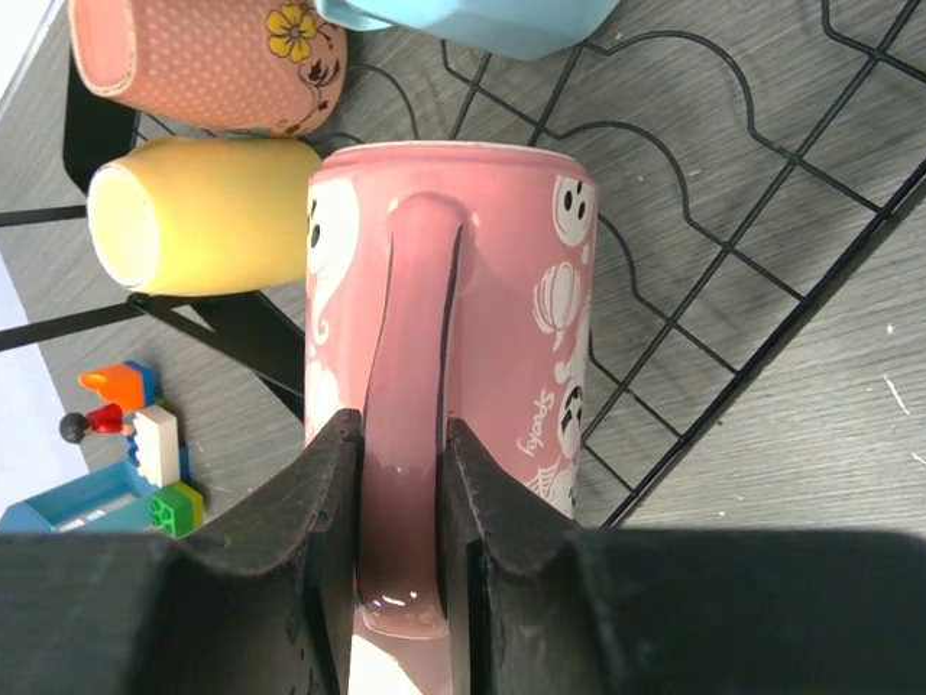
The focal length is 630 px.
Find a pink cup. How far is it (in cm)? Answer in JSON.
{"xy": [453, 223], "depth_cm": 13.9}
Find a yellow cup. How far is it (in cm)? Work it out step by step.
Position in the image: (197, 201)
Endpoints: (200, 296), (204, 140)
Size in pixels = √((204 − 200)² + (296 − 140)²) = 156 px
Physical size ≈ 7.3 cm
Distance from the camera = focal length × physical size ÷ size in pixels = 630 × 7.3 ÷ 156 = 29.5 cm
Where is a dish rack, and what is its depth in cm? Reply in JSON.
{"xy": [103, 129], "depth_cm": 41.8}
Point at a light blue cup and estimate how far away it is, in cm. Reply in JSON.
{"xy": [521, 29], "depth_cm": 21.0}
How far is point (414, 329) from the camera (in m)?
0.132
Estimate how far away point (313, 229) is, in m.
0.161
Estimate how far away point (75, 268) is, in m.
0.591
